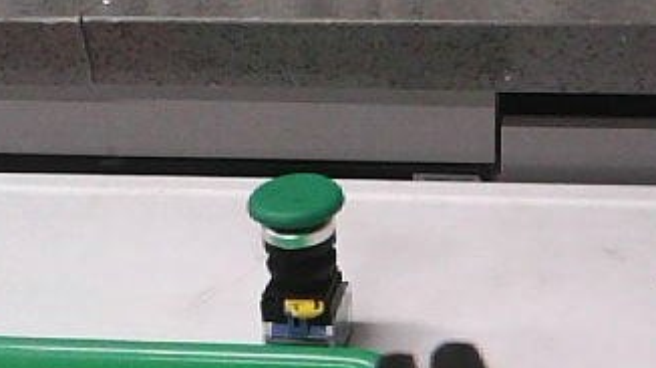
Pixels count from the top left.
| the green button at pixel (x=296, y=202) width estimate | 1.4 inches |
